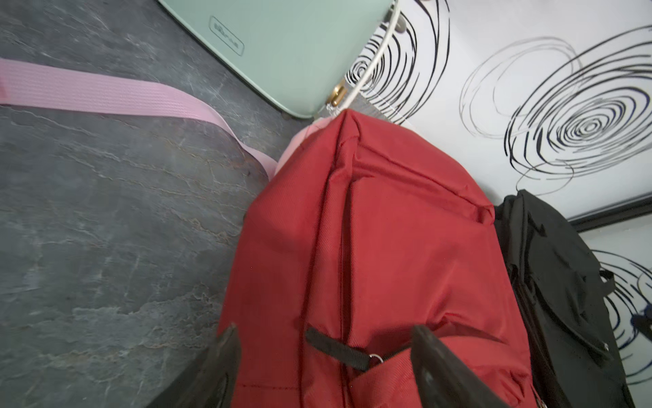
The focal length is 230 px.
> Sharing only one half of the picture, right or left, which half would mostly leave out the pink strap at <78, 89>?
right
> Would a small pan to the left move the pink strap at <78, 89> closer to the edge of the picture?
no
